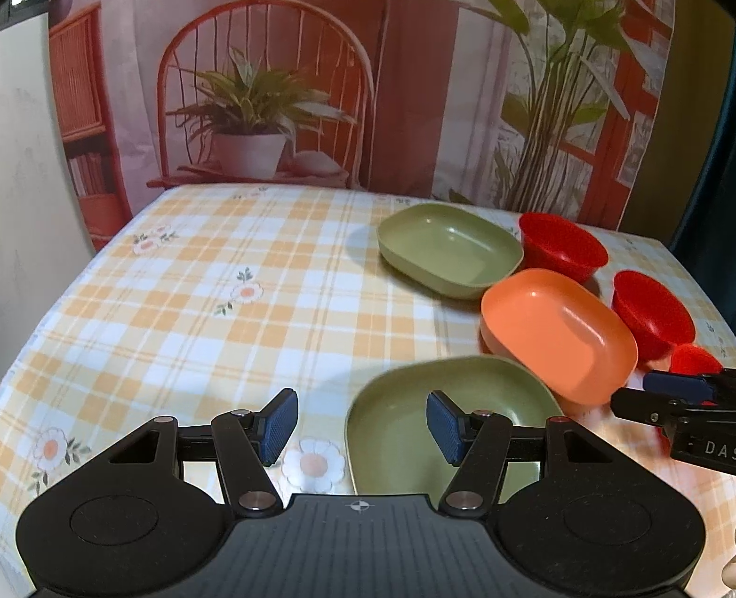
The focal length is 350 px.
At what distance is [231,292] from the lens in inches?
12.34

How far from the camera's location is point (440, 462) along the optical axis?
19.9cm

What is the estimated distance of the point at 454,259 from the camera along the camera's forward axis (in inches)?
14.75

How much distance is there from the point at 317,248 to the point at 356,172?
0.874 ft

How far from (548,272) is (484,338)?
11.8 centimetres

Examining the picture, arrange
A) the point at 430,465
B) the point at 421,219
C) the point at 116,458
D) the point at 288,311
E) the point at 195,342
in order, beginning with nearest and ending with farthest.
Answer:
1. the point at 116,458
2. the point at 430,465
3. the point at 195,342
4. the point at 288,311
5. the point at 421,219

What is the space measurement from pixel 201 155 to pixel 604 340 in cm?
68.4

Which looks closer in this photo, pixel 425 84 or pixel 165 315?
pixel 165 315

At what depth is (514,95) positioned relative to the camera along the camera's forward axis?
1.480 feet

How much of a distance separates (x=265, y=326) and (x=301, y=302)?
4.2 centimetres

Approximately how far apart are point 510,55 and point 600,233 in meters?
0.323

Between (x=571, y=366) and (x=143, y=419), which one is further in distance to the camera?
(x=571, y=366)

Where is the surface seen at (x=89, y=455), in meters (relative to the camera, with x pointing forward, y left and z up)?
(0.173, 0.200, -0.111)

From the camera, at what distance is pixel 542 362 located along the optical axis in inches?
10.60

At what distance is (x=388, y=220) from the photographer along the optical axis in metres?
0.372

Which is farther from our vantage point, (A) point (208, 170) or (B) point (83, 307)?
(A) point (208, 170)

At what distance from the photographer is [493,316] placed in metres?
0.290

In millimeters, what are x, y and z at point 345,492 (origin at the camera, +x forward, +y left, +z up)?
(187, 13, -115)

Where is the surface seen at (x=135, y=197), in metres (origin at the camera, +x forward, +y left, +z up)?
(0.630, 0.510, 0.228)

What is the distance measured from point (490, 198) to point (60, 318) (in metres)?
0.656

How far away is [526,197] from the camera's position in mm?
561

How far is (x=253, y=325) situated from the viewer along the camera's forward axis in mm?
285

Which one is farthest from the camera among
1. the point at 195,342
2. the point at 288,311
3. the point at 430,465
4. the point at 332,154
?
the point at 332,154
